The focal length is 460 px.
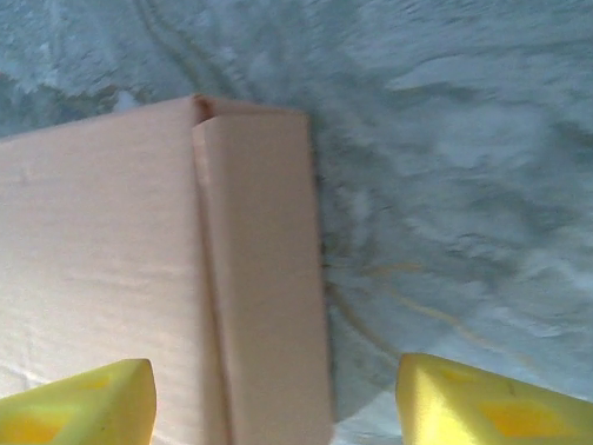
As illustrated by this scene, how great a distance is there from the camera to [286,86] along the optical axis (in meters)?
0.135

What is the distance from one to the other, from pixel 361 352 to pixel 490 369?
36 mm

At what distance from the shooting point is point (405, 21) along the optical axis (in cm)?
11.3

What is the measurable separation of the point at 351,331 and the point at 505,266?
49mm

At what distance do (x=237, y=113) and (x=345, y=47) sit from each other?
0.123ft

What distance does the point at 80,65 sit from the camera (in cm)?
18.9

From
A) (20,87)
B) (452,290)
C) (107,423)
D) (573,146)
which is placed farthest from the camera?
(20,87)

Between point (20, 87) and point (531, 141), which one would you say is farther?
point (20, 87)

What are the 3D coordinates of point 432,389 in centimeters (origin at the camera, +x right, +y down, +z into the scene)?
(2.2, 2.7, 7.7)

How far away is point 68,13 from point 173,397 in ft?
0.543

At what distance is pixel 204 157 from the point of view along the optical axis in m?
0.101

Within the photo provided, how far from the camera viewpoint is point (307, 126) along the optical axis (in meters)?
0.132

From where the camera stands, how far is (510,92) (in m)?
0.104

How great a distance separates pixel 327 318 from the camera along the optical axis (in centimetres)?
14.4

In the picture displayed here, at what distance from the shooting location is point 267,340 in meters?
0.118

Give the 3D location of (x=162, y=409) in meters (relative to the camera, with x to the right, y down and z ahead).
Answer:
(-0.034, 0.047, 0.115)

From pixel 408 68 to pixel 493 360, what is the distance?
7.6 centimetres

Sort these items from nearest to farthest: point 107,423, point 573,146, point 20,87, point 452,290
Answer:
point 107,423 < point 573,146 < point 452,290 < point 20,87

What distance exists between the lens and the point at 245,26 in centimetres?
13.9

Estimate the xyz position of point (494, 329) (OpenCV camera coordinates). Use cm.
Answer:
(4.9, 2.6, 11.7)

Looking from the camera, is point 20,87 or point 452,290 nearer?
point 452,290

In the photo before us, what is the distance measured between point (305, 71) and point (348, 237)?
0.162 feet

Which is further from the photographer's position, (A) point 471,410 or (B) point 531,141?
(B) point 531,141
